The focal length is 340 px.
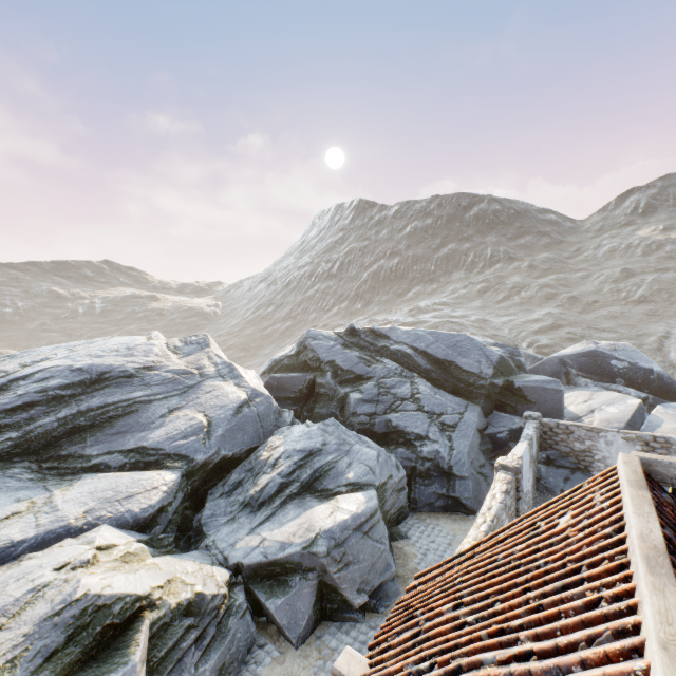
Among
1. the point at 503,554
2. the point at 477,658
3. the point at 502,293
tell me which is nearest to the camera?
the point at 477,658

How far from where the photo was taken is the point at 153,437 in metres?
12.1

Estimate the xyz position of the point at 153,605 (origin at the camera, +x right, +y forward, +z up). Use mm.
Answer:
(-3653, 6699, -5307)

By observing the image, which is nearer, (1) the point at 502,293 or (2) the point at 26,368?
(2) the point at 26,368

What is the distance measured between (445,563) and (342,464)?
6.54 meters

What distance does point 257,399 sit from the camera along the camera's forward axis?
48.9 feet

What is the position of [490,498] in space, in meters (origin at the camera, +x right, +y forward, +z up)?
(4.17, 9.23, -4.37)

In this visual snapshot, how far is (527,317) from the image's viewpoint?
50062mm

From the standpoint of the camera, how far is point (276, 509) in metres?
10.7

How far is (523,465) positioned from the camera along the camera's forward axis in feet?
38.5

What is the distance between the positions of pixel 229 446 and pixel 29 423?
23.8 ft

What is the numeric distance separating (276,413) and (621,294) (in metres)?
61.4

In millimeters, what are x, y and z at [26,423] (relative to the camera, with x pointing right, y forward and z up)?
(-11274, 12250, -3082)

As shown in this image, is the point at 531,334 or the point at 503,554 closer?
the point at 503,554

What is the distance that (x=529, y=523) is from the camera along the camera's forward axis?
490 centimetres

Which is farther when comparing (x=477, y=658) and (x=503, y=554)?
(x=503, y=554)

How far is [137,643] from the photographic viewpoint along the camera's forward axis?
5.79 m

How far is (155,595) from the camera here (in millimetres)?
6758

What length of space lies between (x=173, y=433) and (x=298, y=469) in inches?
187

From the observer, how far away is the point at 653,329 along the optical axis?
1633 inches

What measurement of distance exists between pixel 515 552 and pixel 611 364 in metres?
22.6

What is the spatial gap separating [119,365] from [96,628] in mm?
11355

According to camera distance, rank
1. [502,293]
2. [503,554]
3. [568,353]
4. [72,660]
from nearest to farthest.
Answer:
[503,554]
[72,660]
[568,353]
[502,293]
